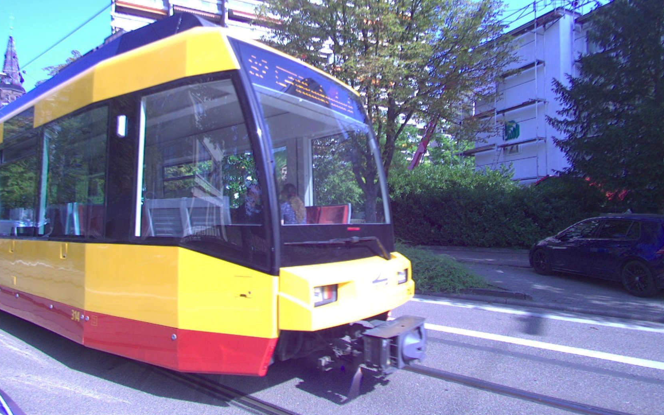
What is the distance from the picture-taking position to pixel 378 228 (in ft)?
7.34

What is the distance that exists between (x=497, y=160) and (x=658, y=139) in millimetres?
13640

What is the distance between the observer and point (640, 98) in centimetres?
1196

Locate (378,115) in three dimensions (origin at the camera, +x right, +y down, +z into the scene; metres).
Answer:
(0.52, -0.99, 4.44)

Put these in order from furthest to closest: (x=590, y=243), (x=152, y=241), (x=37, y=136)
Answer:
(x=590, y=243)
(x=37, y=136)
(x=152, y=241)

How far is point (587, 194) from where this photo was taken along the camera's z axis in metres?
12.4

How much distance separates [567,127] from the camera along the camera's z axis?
13310 millimetres

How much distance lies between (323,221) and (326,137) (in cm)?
288

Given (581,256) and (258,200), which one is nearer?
(258,200)

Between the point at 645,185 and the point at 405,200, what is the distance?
35.7 feet

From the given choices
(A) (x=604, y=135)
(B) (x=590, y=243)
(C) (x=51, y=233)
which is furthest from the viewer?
(A) (x=604, y=135)

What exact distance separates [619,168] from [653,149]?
949 millimetres

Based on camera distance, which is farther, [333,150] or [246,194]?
[333,150]

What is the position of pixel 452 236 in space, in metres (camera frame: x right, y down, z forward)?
(0.83, 0.19, 2.76)

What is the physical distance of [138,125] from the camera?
5597mm

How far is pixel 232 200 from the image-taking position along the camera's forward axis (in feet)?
9.40

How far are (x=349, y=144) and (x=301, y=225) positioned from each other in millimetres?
2446

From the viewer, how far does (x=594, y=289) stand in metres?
8.01

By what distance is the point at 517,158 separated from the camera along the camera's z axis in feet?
76.2

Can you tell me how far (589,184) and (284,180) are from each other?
1226cm

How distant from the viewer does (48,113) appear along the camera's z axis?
4449 mm

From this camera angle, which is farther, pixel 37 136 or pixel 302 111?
pixel 37 136

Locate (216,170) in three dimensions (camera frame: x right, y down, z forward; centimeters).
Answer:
(-84, -26, 286)
